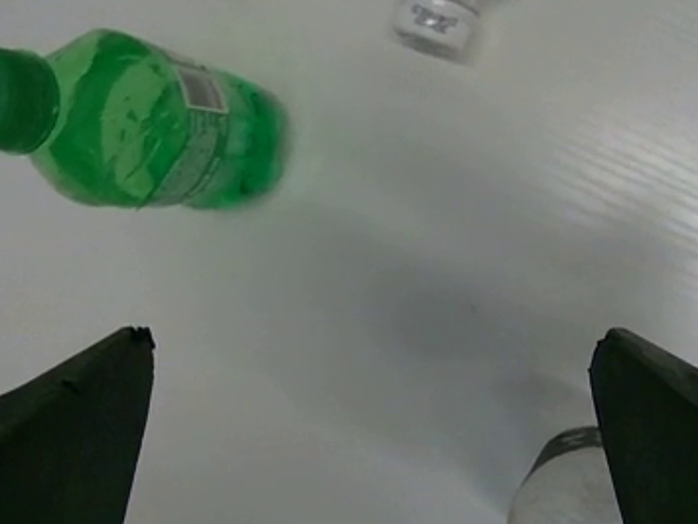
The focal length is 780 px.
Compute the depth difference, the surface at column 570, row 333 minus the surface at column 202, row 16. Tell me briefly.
Looks like -5.2 centimetres.

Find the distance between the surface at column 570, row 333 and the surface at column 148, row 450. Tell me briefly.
Straight line: 21.7 centimetres.

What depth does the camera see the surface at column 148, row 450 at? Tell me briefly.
39.8 centimetres, roughly.

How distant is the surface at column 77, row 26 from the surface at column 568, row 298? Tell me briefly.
That's roughly 27.9 centimetres.

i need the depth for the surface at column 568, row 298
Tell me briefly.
Roughly 32.2 centimetres.

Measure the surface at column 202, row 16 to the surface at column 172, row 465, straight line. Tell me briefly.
It comes to 22.2 centimetres.

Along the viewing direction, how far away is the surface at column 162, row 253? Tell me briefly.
Somewhere near 38.9 centimetres.

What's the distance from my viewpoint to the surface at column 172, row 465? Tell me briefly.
It's about 39.3 centimetres away.

